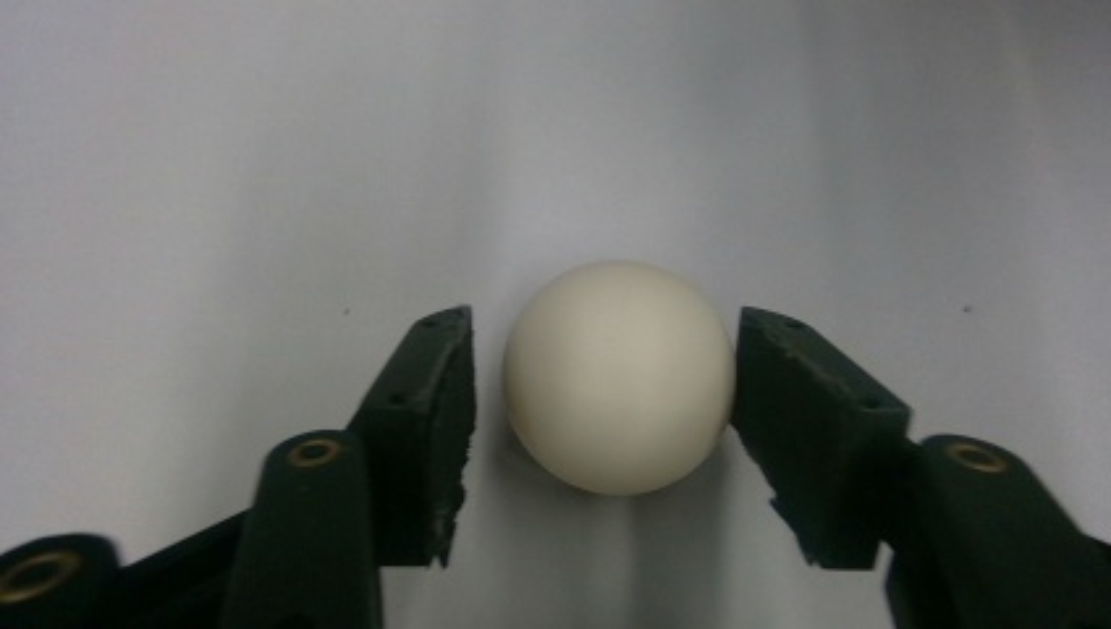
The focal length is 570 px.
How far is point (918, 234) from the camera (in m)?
0.129
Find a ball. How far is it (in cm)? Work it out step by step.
Pixel: (619, 378)
Endpoints: (619, 263), (619, 494)
Size in the image = 494 - 263 = 231 px
Actual size ~ 3.4 cm
Depth = focal length * actual size / size in the image = 570 * 3.4 / 231 = 8.4 cm
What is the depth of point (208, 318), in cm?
13.3
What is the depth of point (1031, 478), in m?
0.059
